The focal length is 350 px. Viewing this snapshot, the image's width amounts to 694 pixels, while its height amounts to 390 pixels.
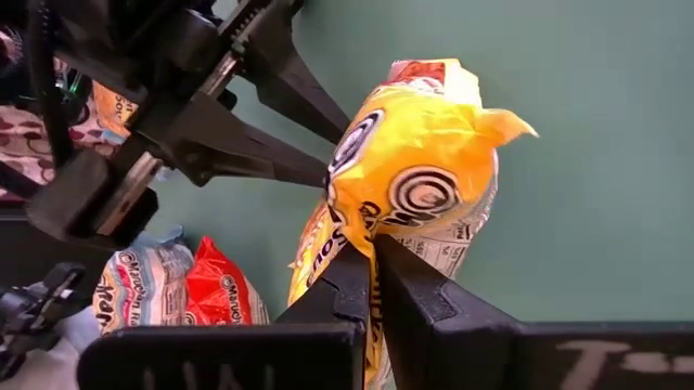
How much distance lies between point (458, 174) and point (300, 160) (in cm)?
9.1

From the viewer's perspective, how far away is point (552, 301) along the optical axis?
129 mm

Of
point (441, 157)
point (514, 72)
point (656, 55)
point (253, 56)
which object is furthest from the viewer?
point (253, 56)

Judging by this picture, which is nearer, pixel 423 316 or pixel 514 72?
pixel 423 316

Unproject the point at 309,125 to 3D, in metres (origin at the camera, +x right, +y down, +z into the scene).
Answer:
(-0.018, -0.038, 0.189)

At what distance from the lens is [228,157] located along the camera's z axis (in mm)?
169

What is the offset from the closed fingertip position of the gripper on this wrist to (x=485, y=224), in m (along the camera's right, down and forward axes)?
(0.048, -0.006, 0.037)

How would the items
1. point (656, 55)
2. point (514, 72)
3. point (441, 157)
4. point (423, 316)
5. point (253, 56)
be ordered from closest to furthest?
point (423, 316) → point (441, 157) → point (656, 55) → point (514, 72) → point (253, 56)

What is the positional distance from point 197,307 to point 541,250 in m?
0.18

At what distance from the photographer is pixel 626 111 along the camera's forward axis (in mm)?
118

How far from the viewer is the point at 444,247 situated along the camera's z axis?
10.8cm

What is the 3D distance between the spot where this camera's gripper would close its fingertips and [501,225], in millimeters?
63

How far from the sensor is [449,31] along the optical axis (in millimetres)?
161

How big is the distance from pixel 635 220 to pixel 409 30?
0.13m

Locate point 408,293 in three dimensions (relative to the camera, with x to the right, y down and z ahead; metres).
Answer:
(0.013, 0.019, 0.070)

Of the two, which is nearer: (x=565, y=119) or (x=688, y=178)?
(x=688, y=178)

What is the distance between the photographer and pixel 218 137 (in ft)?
0.49

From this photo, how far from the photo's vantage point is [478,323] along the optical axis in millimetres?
58

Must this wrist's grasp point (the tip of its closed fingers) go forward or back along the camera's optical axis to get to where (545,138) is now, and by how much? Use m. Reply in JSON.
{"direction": "forward", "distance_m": 0.024}

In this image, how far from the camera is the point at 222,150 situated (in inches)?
6.01

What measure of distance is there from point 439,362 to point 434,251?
0.184 feet

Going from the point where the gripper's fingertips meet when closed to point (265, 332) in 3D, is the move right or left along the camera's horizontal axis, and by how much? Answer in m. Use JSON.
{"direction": "left", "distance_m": 0.019}

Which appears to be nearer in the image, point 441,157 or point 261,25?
point 441,157

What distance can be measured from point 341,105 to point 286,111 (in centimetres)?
3.1

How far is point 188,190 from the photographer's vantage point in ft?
1.04

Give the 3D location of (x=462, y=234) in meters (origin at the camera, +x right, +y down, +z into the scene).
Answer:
(0.037, 0.012, 0.108)

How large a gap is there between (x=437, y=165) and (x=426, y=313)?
0.04m
